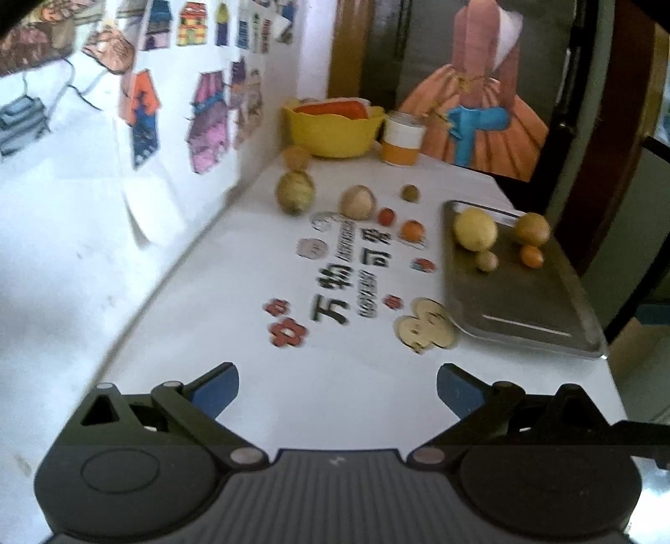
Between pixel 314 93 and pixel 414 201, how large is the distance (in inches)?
15.91

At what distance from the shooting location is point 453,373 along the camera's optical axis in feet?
0.393

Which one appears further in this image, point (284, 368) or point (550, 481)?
point (284, 368)

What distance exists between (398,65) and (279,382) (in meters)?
0.926

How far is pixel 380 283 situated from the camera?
0.314 m

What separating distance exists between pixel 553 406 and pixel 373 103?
0.965 m

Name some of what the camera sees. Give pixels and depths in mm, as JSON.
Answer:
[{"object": "golden-brown fruit", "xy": [532, 229], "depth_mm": 378}, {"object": "white-and-orange cup", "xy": [403, 140], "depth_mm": 553}, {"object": "dull grey metal tray", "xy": [524, 310], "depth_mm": 306}, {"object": "pale yellow fruit", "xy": [475, 229], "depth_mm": 357}, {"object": "small tan fruit", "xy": [487, 260], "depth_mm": 340}, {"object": "white bench", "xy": [235, 293], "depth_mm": 279}]

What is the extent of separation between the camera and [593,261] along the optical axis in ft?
2.487

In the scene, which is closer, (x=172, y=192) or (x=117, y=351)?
(x=117, y=351)

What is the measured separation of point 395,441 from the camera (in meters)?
0.192

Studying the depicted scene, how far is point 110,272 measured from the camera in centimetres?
19.6

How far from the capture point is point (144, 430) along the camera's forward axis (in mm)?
60

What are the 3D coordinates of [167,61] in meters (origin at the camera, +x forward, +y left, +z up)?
(0.177, 0.142, 0.191)

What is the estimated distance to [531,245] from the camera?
1.266 ft

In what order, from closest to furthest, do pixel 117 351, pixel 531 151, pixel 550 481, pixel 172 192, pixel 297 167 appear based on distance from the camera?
1. pixel 550 481
2. pixel 117 351
3. pixel 172 192
4. pixel 297 167
5. pixel 531 151

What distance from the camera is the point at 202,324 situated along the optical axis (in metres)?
0.245

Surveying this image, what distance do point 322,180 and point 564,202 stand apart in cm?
102.5

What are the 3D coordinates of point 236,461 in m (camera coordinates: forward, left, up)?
(0.056, 0.021, -0.036)
